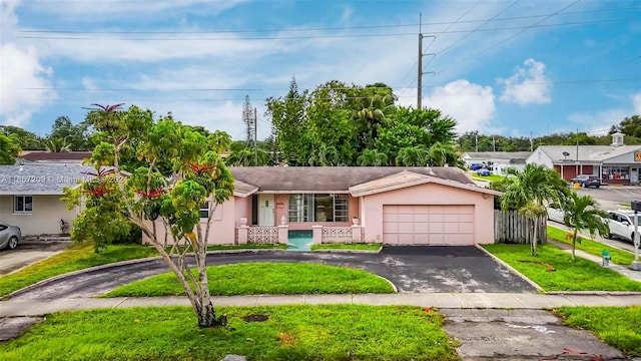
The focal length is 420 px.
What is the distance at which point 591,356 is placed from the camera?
8.52m

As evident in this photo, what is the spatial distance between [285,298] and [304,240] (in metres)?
9.11

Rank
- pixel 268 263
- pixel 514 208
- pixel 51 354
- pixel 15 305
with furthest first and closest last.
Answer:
1. pixel 514 208
2. pixel 268 263
3. pixel 15 305
4. pixel 51 354

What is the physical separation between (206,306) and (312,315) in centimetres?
265

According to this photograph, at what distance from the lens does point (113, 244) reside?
20234 millimetres

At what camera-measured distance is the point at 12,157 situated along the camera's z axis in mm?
36688

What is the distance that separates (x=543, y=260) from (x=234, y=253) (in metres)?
12.7

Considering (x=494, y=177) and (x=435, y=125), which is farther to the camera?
(x=494, y=177)

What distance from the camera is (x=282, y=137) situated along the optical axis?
46438mm

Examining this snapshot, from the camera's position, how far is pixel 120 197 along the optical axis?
1016 centimetres

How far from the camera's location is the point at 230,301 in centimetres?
1198

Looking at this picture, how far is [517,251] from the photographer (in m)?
18.4

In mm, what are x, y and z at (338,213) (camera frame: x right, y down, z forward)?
(987, 1833, 23703)

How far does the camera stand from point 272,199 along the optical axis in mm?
23719

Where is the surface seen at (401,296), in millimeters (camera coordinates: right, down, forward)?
(2382, 3418, 12438)

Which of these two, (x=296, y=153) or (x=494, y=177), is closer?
(x=296, y=153)

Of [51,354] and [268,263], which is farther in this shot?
[268,263]

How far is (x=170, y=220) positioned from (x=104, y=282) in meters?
6.72

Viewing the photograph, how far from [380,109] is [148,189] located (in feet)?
135

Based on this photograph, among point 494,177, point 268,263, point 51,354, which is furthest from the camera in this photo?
point 494,177

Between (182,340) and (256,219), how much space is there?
48.6 feet

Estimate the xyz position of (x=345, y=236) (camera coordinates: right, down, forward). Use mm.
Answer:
(1180, 2674, 20250)

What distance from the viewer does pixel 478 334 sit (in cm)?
973
